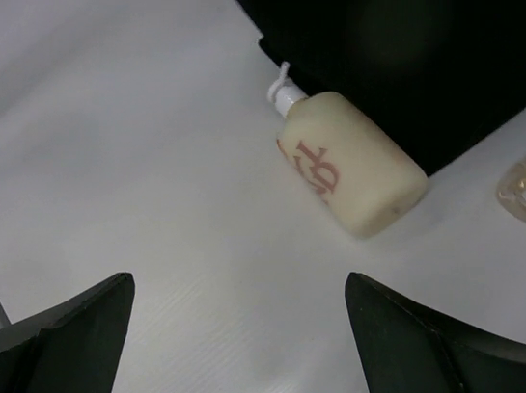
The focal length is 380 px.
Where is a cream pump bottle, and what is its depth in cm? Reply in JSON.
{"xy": [361, 174], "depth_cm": 28.9}
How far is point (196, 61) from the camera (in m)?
0.461
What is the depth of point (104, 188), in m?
0.431
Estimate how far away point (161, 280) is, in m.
0.376
